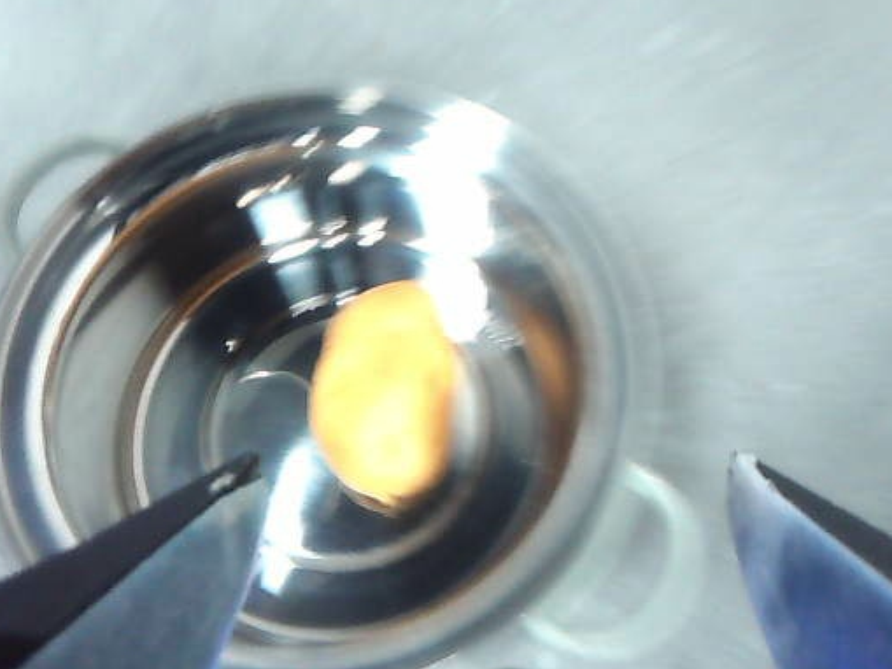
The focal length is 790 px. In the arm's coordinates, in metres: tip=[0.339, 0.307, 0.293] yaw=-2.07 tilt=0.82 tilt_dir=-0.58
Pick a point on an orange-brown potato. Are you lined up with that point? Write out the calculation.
Orange-brown potato: at (384, 394)
Spot straight below the gripper: (452, 584)
Offset right in the picture ≈ -0.028 m
Offset up in the picture ≈ 0.072 m
Picture right, in the arm's axes = (cos(yaw), sin(yaw)) = (cos(-2.07), sin(-2.07)) = (-0.479, -0.878)
Picture up, in the arm's axes = (-sin(yaw), cos(yaw)) = (0.878, -0.479)
Move = offset right · picture right + offset up · picture up = -0.028 · (-0.479, -0.878) + 0.072 · (0.878, -0.479) = (0.077, -0.010) m
Goal = tip + move = (0.339, 0.307) + (0.077, -0.010) = (0.416, 0.297) m
Length of the move = √(0.077² + (-0.010)²) = 0.078 m
Lined up (within 0.02 m)? 0.078 ≥ 0.02, so no
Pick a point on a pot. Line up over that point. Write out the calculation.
Pot: at (30, 429)
Spot straight below the gripper: (452, 584)
Offset right in the picture ≈ -0.151 m
Offset up in the picture ≈ 0.050 m
Picture right, in the arm's axes = (cos(yaw), sin(yaw)) = (cos(-2.07), sin(-2.07)) = (-0.479, -0.878)
Picture up, in the arm's axes = (-sin(yaw), cos(yaw)) = (0.878, -0.479)
Move = offset right · picture right + offset up · picture up = -0.151 · (-0.479, -0.878) + 0.050 · (0.878, -0.479) = (0.116, 0.109) m
Goal = tip + move = (0.339, 0.307) + (0.116, 0.109) = (0.455, 0.416) m
Length of the move = √(0.116² + 0.109²) = 0.159 m
Lined up to begin with (within 0.02 m)? 0.159 ≥ 0.02, so no
